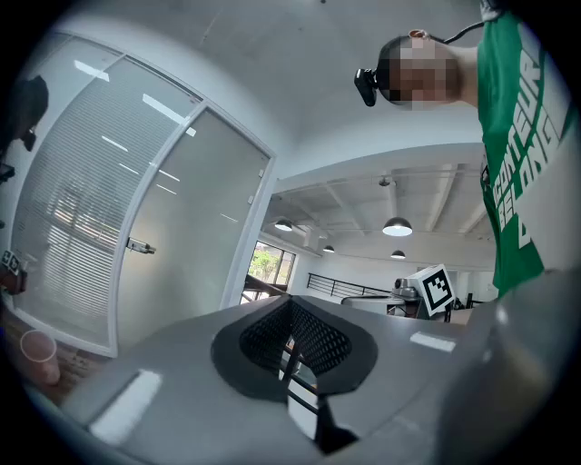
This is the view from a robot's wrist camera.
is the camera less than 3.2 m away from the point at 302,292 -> no
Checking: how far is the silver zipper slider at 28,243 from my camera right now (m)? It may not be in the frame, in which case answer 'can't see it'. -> can't see it
